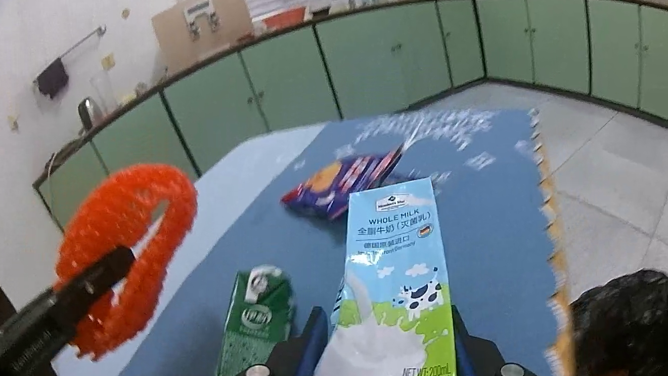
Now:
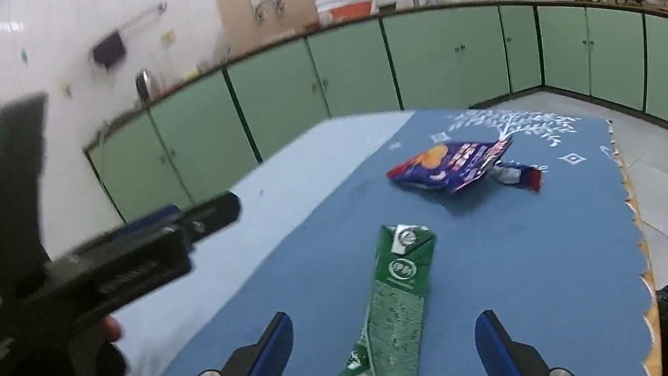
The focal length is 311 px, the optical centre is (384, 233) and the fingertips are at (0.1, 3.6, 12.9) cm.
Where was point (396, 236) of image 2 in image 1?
[249, 283]
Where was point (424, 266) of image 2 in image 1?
[281, 311]
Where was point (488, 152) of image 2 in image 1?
[377, 167]
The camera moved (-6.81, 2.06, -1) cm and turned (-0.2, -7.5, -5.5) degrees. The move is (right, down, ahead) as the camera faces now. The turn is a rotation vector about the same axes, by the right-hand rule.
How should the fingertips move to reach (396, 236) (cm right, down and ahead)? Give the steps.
Match in image 1: (249, 283)
Lens distortion: too large to triangulate
Depth ~ 19.3 cm
Right of the camera = (x - centre x) * depth / focal length = (396 - 384) * 19.3 / 311 = 0.7 cm
Down from the camera = (y - centre y) * depth / focal length = (236 - 233) * 19.3 / 311 = 0.2 cm
Offset = (right, down, depth) - fingertips = (0.7, 0.2, 19.3) - (0.1, 3.6, 12.9) = (0.6, -3.4, 6.4) cm
Between the fingers? no
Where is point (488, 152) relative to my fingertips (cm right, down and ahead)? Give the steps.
Match in image 1: (377, 167)
Lens distortion: too large to triangulate
Depth ~ 29.5 cm
Right of the camera ~ 10.5 cm
Down from the camera ~ -8.2 cm
Offset = (right, down, depth) - fingertips = (10.5, -8.2, 29.5) - (0.1, 3.6, 12.9) = (10.4, -11.8, 16.6) cm
Between the fingers? no
